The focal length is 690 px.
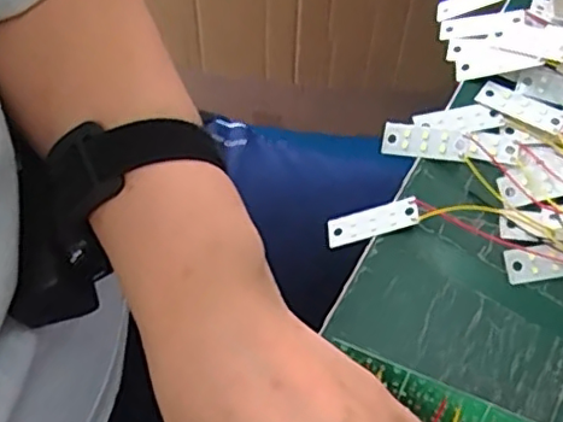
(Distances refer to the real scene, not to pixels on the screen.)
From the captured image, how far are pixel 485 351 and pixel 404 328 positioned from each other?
37 millimetres

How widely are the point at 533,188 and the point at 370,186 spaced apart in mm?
137

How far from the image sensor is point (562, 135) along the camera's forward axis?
0.337 meters

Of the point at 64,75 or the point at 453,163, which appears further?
the point at 453,163

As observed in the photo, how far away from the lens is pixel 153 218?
0.854 feet

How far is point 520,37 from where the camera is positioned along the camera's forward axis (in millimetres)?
359

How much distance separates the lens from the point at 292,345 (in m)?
0.255

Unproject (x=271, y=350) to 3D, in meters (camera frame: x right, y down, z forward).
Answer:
(-0.003, 0.049, 0.247)

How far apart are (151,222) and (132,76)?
70 millimetres

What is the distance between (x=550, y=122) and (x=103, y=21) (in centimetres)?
22.1

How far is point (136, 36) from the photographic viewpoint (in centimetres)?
30.6

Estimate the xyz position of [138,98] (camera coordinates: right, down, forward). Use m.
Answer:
(-0.059, -0.047, 0.290)

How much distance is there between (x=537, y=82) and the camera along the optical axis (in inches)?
14.00

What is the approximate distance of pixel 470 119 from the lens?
0.351 meters

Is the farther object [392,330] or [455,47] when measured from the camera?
[455,47]

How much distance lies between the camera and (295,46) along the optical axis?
885 millimetres

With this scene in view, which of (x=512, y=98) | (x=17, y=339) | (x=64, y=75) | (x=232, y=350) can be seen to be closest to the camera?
(x=232, y=350)

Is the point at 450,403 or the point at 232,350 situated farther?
the point at 450,403

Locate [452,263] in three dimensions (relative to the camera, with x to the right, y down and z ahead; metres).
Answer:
(0.082, 0.025, 0.326)

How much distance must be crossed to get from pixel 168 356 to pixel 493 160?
190 mm

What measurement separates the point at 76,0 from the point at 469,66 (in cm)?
20.1

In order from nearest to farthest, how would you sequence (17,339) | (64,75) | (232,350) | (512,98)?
(232,350) → (64,75) → (17,339) → (512,98)

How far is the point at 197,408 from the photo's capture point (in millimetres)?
241
